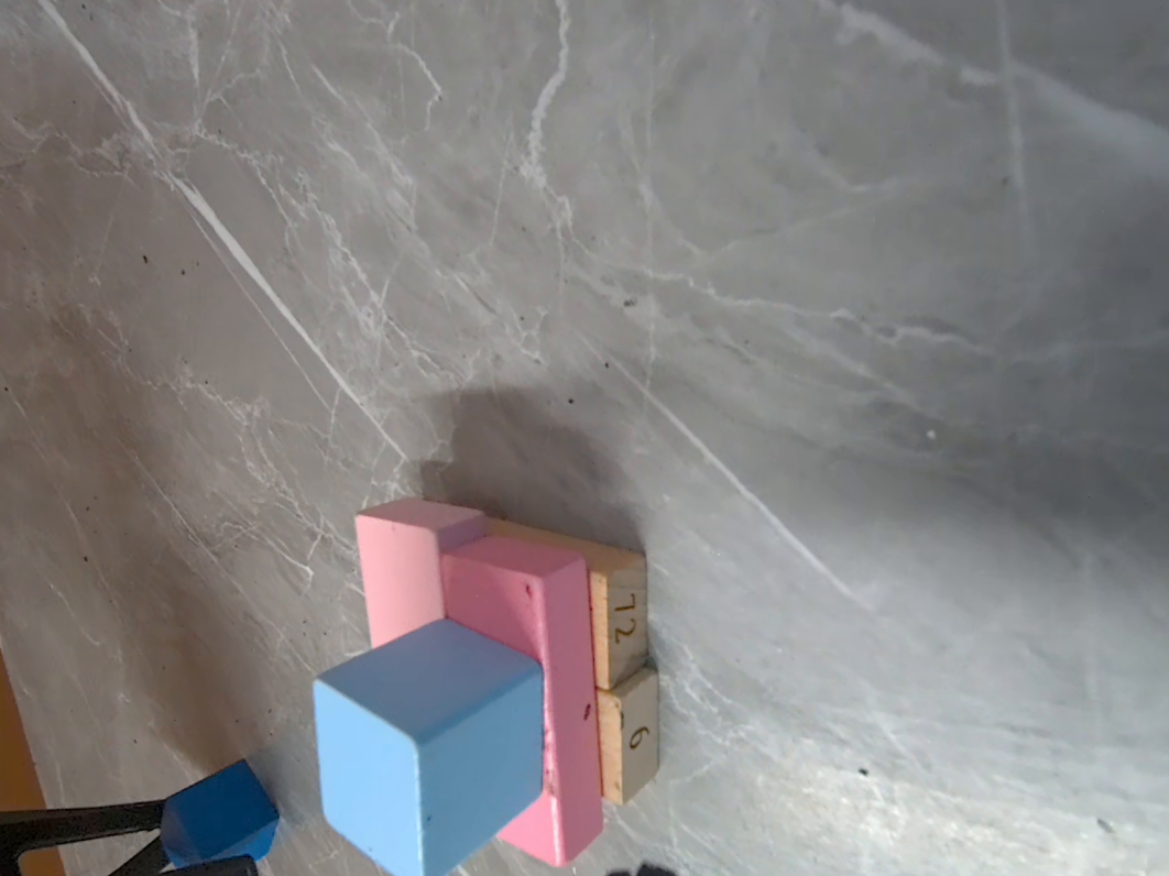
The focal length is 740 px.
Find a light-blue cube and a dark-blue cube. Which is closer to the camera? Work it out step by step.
Light-blue cube: pixel (425, 744), depth ≈ 12.0 cm
Dark-blue cube: pixel (219, 816), depth ≈ 29.3 cm
Comparison: 12.0 < 29.3
Closer: light-blue cube
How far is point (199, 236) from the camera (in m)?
0.245
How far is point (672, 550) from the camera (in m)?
0.157
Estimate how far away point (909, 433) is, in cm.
12.3
